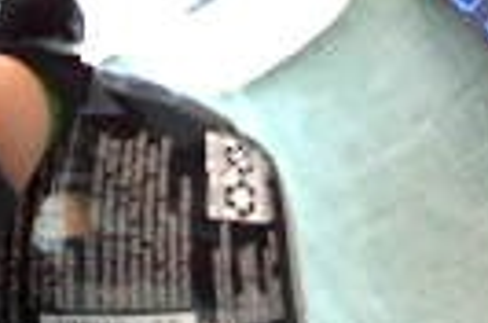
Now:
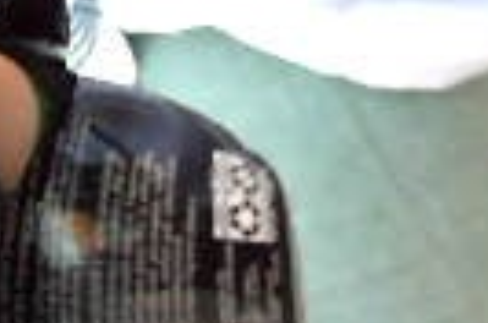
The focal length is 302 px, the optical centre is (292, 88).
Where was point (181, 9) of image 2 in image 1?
[102, 46]
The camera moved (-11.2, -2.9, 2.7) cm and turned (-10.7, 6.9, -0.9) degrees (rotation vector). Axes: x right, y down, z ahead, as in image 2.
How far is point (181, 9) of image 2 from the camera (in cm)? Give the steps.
In image 1: (102, 46)
Lens distortion: too large to triangulate
Depth ≈ 14.8 cm
